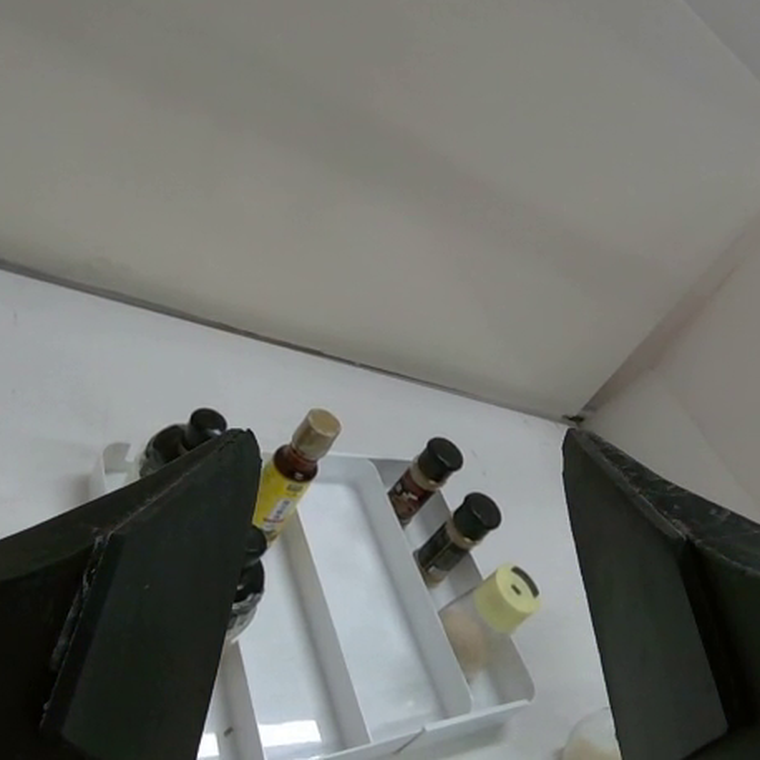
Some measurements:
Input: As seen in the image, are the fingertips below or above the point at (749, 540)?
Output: The fingertips appear above the point at (749, 540) in the image.
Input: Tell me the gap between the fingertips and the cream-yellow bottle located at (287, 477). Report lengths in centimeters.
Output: Approximately 36.4 centimeters.
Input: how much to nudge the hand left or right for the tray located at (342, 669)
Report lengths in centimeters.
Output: Should be 6.5 centimeters left.
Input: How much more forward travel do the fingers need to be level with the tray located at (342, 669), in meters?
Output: 0.053 meters along the approach axis.
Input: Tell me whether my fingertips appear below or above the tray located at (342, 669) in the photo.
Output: The fingertips appear above the tray located at (342, 669) in the photo.
